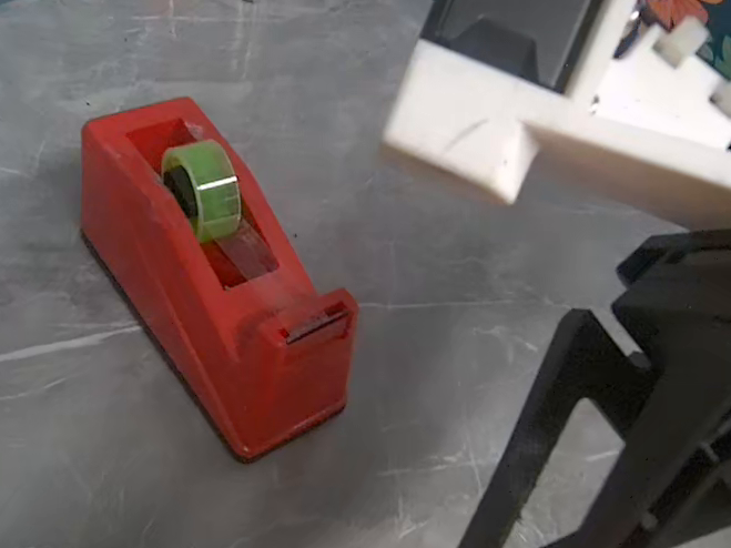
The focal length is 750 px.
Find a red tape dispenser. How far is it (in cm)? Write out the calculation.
Pixel: (182, 231)
Edge pixels: (113, 116), (323, 420)
Apparent size = √((323 − 113)² + (420 − 116)²) = 369 px
Physical size ≈ 16.0 cm
Distance = focal length × physical size / apparent size = 750 × 16.0 / 369 = 32.5 cm
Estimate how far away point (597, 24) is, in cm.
13.6
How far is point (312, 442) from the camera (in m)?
0.336
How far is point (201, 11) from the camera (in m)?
0.561
